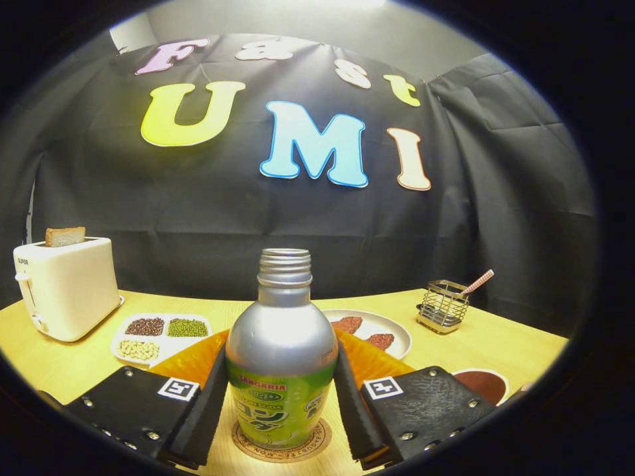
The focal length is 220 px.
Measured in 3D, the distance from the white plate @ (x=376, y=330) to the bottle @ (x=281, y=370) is 32.1 centimetres.
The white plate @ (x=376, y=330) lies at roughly 35.2 centimetres from the camera.
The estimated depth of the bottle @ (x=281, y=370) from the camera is 8.2 centimetres.
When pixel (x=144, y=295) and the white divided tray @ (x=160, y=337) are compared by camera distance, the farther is pixel (x=144, y=295).
